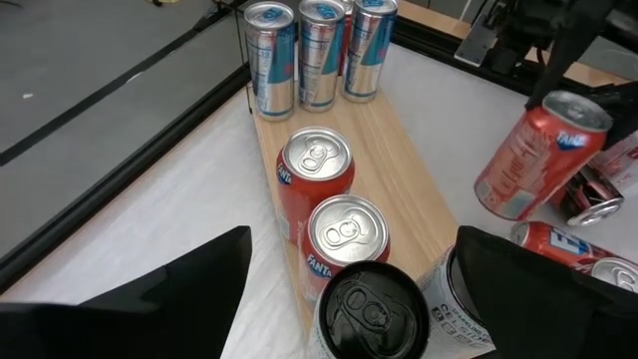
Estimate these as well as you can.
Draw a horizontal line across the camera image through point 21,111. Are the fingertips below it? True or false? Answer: true
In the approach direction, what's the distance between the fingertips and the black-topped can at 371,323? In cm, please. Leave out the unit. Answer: 2.4
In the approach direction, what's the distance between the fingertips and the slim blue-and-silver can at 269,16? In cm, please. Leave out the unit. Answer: 27.9
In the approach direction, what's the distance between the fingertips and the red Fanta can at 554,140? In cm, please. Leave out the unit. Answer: 16.2
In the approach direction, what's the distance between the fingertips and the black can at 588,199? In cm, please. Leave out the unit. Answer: 26.4
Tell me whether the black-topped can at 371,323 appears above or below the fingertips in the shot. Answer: below
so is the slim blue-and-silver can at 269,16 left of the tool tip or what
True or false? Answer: true
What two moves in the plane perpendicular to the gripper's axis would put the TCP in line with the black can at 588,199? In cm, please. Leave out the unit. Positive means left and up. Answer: (-31.5, -9.8)
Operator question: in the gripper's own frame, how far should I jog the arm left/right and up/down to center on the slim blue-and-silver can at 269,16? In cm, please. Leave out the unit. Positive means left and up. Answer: (6.6, 10.4)
